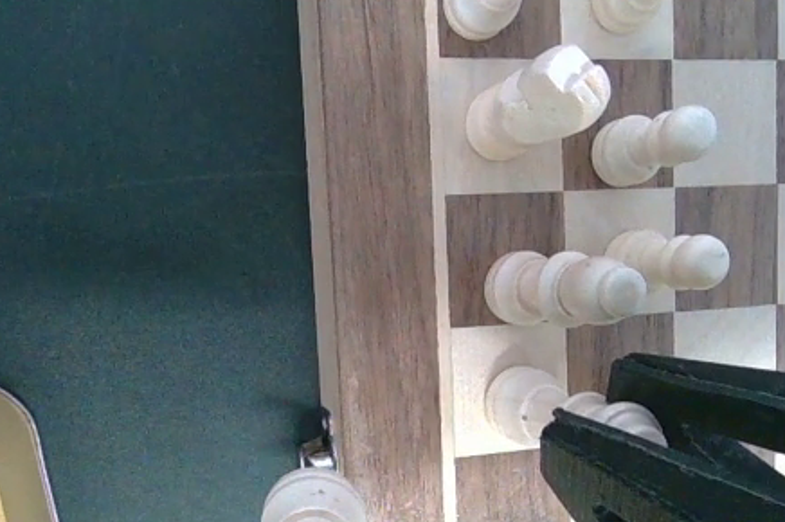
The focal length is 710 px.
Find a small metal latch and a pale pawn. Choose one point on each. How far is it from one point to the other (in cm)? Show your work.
Small metal latch: pixel (317, 454), depth ≈ 17.1 cm
Pale pawn: pixel (638, 144), depth ≈ 15.4 cm
Difference in the image plane ≈ 10.0 cm
Depth difference = 17.1 − 15.4 = 1.7 cm
Total distance = √(difference in the image plane² + depth difference²) = √(10.0² + 1.7²) = 10.1 cm
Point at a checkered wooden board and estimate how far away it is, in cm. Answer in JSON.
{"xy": [762, 45], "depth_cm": 17.3}
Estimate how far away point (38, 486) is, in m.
0.165
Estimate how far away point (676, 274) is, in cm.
14.9
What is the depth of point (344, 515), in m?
0.110
